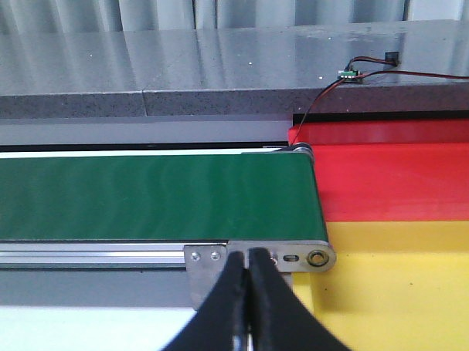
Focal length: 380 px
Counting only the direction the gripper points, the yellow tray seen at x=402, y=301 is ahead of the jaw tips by 16.3 centimetres.
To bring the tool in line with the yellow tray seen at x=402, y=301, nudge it right.
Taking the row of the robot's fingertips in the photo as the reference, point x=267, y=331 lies below it.
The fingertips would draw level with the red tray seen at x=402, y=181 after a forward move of 35.0 centimetres.
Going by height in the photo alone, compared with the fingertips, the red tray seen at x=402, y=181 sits higher.
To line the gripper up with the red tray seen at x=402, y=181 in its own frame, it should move 19.2 centimetres to the right and 10.4 centimetres down.
